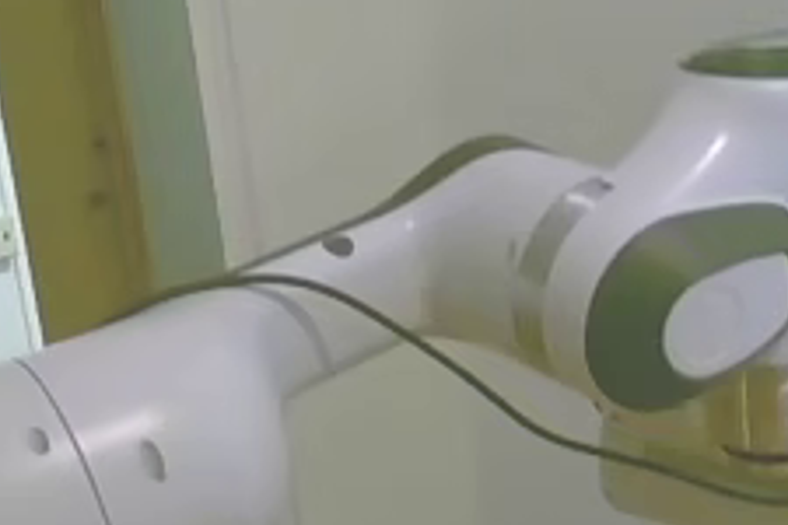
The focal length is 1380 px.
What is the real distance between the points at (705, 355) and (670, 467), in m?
0.17
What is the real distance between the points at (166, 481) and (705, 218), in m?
0.25
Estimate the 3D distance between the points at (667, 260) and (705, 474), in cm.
19.7
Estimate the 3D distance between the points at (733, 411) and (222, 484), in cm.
28.8
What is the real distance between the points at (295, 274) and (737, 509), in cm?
26.9
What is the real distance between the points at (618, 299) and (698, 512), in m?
0.22
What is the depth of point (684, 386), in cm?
55.7
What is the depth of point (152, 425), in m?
0.45
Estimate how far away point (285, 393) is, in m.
0.59
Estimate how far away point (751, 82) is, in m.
0.56
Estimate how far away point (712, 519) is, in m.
0.71
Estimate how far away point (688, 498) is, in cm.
71.8
